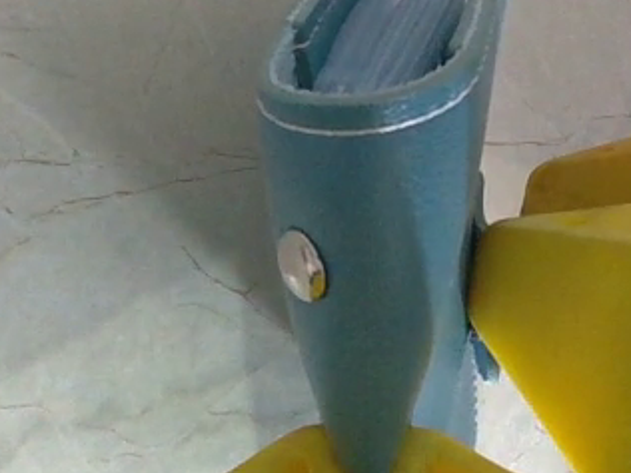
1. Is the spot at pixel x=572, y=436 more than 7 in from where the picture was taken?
No.
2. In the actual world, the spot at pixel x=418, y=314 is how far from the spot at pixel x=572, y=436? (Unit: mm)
About 36 mm.
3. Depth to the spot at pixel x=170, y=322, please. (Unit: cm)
About 13.7 cm.
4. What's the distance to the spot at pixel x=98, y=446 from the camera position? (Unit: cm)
About 13.4 cm.
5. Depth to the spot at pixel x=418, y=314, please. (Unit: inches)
About 2.8 in.
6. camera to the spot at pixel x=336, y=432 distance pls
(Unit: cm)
About 7.8 cm.
